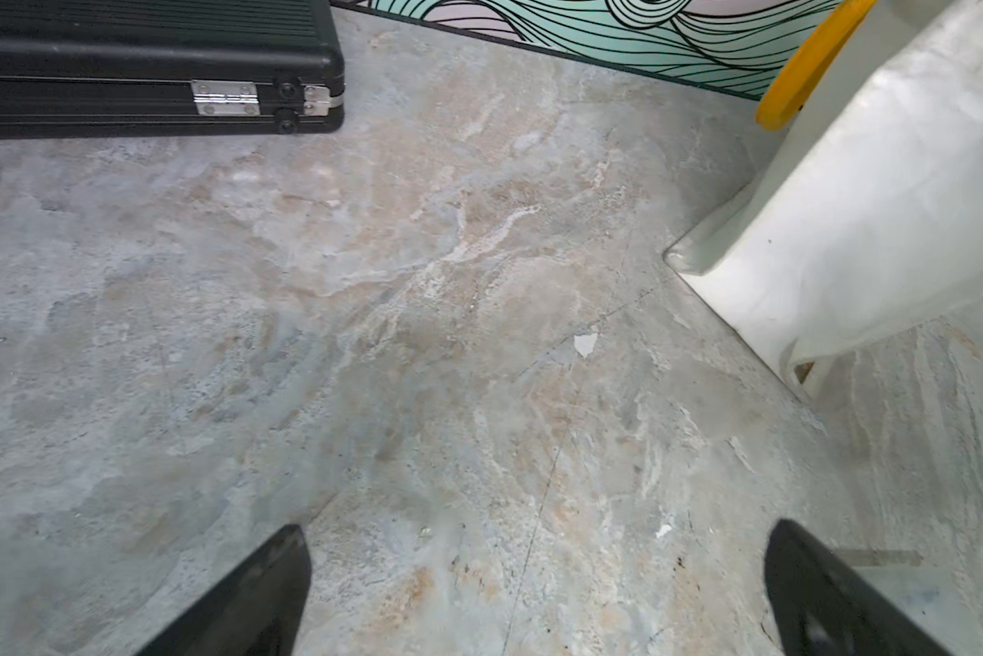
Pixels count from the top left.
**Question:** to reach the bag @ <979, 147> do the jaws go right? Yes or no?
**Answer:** yes

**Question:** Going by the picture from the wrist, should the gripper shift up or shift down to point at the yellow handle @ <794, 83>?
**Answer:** It's up.

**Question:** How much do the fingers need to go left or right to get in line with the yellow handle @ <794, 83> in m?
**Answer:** Roughly 0.179m right.

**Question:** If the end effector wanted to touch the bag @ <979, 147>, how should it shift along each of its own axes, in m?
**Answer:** Move 0.233m right, 0.031m up and 0.185m forward.

